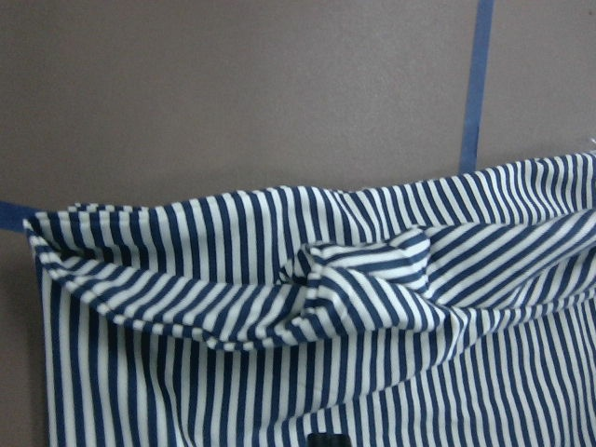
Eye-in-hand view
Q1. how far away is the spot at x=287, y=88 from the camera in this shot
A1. 19.9 cm

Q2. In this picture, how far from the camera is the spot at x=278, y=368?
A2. 17.7 cm

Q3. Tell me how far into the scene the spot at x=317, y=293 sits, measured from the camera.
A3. 16.4 cm

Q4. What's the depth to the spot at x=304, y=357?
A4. 17.9 cm

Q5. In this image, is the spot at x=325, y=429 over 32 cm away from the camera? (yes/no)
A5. No

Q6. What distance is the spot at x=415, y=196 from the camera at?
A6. 20.8 cm

